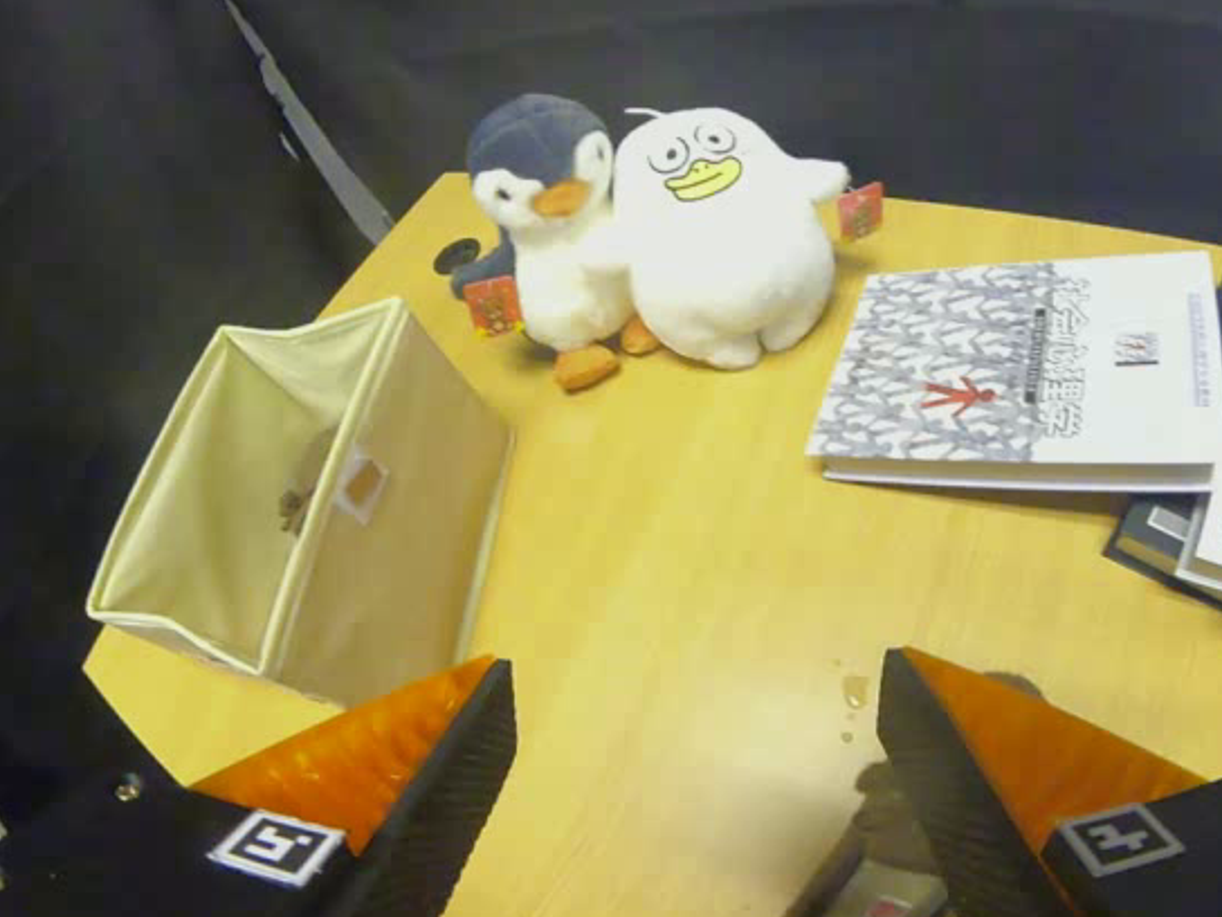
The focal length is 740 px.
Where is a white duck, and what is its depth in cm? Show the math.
Position in the image: (719, 237)
Opposite edges: (611, 222), (835, 256)
Apparent size = sqrt((835 - 611)^2 + (256 - 222)^2) = 227 px
Real size ≈ 15.6 cm
Depth = focal length * real size / apparent size = 740 * 15.6 / 227 = 50.9 cm
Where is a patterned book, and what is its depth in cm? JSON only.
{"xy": [1018, 374], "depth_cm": 40.7}
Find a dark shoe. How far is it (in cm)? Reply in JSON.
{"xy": [863, 915], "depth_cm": 26.6}
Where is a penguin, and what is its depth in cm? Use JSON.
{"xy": [551, 230], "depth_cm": 48.5}
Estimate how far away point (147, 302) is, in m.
0.82
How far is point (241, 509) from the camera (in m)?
0.49
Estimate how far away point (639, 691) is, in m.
0.41
